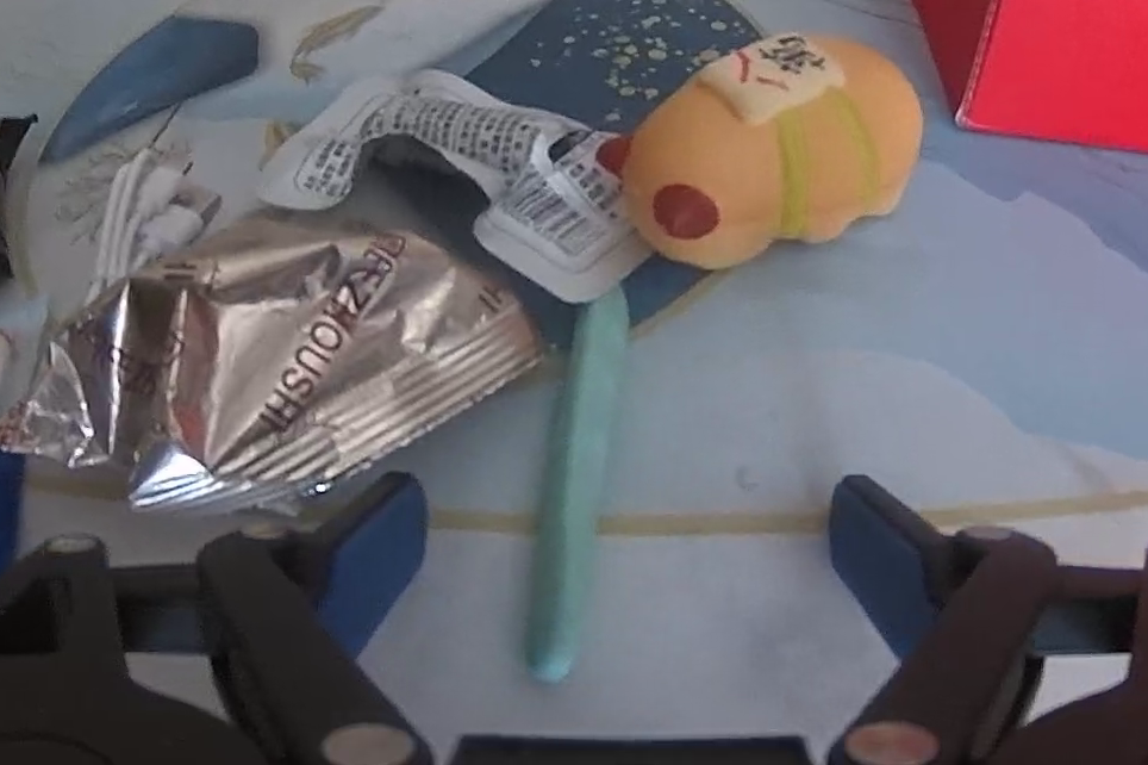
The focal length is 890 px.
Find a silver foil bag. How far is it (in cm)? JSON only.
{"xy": [253, 366], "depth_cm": 14.4}
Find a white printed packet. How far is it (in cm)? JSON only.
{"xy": [557, 226], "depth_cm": 20.1}
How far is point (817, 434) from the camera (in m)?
0.178
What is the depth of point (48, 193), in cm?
23.1
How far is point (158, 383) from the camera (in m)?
0.137
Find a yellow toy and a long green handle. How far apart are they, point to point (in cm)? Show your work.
Yellow toy: at (796, 135), depth ~ 18.1 cm
Long green handle: at (597, 361), depth ~ 18.5 cm
Difference across the image ~ 6.3 cm
Depth difference = 18.5 - 18.1 = 0.4 cm
Distance = sqrt(difference across the image**2 + depth difference**2) = sqrt(6.3**2 + 0.4**2) = 6.3 cm
